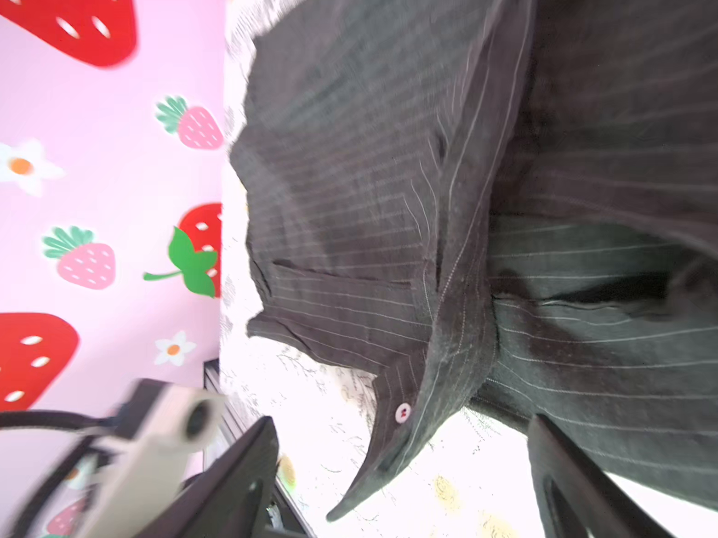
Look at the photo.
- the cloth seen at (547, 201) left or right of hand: right
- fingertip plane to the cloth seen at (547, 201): 9 centimeters
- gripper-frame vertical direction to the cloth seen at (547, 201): up
